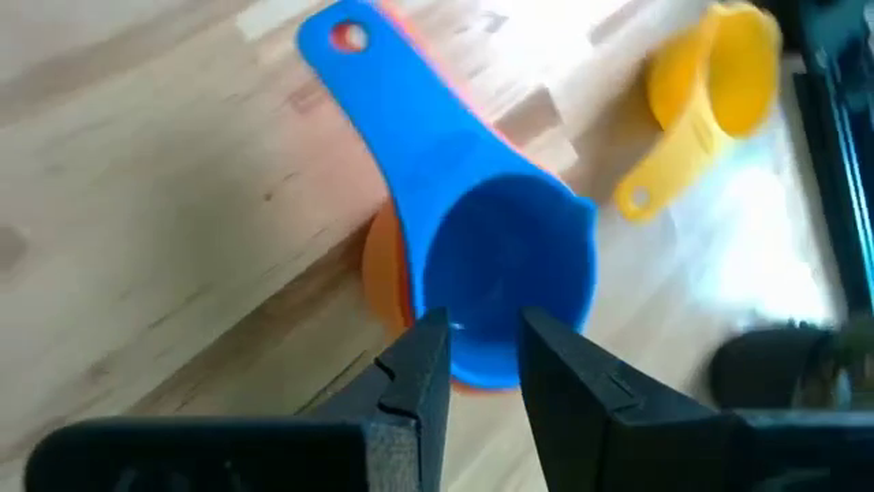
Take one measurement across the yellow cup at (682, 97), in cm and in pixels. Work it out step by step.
Real size ≈ 6.5 cm
Opposite edges: (651, 60), (726, 149)
Size in the image = √((726 − 651)² + (149 − 60)²) = 116 px
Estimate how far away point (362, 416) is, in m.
0.057
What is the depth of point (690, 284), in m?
0.301
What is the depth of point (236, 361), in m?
0.166
